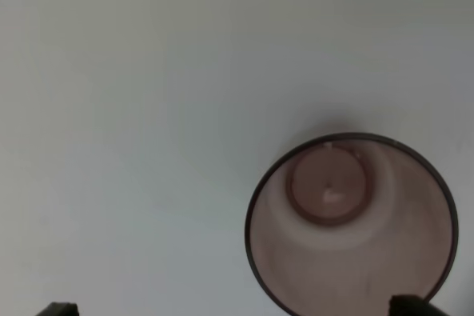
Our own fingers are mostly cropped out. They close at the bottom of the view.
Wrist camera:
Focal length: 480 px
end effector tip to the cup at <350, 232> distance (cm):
15.5
